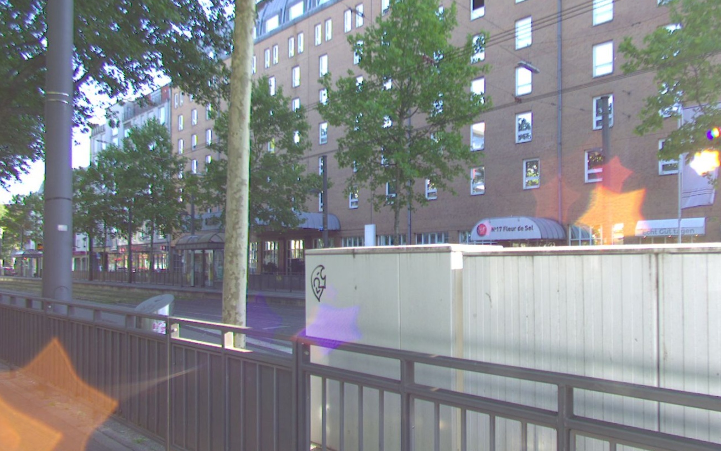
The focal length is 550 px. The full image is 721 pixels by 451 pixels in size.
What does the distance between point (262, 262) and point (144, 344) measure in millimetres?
43469

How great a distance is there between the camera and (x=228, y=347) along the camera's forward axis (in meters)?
9.67

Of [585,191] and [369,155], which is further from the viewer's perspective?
[585,191]

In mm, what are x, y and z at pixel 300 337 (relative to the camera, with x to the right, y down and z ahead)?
(-1319, 2432, 12292)

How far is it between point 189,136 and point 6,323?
199ft

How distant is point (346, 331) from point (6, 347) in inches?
300

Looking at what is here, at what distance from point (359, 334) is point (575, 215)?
20.6m

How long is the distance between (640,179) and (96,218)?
40067 millimetres

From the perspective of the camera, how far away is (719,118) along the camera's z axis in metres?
12.3

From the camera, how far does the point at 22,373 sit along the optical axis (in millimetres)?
6307

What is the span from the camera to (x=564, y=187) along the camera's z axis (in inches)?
1186

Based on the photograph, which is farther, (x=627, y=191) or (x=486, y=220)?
(x=486, y=220)

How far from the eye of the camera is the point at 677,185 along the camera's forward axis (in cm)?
2574

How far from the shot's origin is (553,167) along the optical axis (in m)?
30.7

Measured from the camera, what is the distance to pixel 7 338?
699cm

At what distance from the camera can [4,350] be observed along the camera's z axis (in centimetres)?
708

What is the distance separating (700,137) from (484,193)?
20.5 meters

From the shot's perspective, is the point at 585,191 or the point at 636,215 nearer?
the point at 636,215

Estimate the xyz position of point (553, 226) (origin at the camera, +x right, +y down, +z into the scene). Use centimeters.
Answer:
(1051, 6, 2933)

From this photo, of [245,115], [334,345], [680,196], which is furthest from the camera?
[680,196]

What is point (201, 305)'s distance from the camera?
24.2 m

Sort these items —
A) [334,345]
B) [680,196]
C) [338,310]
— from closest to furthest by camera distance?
[334,345]
[338,310]
[680,196]

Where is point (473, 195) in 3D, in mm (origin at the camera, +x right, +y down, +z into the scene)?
(7261, -1854, 34955)
